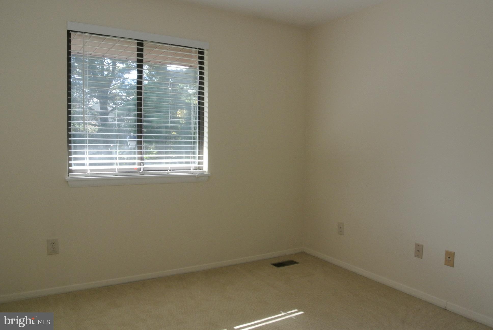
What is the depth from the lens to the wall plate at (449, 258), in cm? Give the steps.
Opposite edges: (450, 251), (448, 266)
Physical size across the view ≈ 11.3 cm
Size in pixels = sqrt((450 - 448)^2 + (266 - 251)^2) = 15 px
Focal length ≈ 370 px
Distance from the camera = focal length * physical size / size in pixels = 370 * 11.3 / 15 = 278.7 cm
